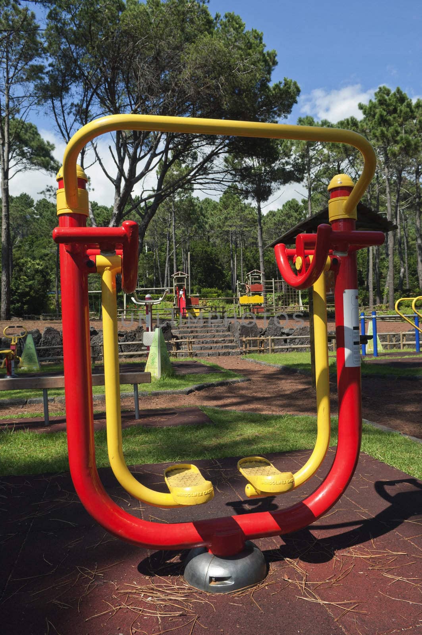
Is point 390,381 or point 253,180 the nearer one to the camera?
point 390,381

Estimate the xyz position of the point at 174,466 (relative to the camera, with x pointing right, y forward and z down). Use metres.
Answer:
(-0.19, 2.27, 0.76)

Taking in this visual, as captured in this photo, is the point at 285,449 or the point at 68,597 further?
the point at 285,449

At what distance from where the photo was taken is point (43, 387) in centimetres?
516

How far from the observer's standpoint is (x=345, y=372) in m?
2.15

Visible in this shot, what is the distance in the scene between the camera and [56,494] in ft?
10.5

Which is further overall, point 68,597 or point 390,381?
point 390,381

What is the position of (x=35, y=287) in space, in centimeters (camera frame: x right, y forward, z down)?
(-1037, 2639, -177)

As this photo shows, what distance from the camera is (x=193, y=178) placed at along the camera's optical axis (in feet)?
54.1

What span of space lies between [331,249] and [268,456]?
2.21m

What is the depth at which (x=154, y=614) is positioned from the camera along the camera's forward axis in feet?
6.04

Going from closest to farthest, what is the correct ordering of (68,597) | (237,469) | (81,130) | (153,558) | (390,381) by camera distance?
(81,130) → (68,597) → (153,558) → (237,469) → (390,381)

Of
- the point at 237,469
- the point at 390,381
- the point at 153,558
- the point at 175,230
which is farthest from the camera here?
the point at 175,230

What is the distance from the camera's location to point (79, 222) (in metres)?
1.87

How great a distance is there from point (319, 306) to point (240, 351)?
12299 millimetres

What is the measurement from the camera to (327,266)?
2.17 m

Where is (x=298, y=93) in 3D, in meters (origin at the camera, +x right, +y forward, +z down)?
(3.36, 17.14, -8.58)

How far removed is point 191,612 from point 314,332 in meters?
1.34

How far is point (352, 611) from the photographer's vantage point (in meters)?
1.81

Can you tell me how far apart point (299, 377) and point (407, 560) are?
6.88 metres

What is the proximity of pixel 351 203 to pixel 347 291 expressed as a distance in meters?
0.41

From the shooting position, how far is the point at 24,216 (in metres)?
52.2

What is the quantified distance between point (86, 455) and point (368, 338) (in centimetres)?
144
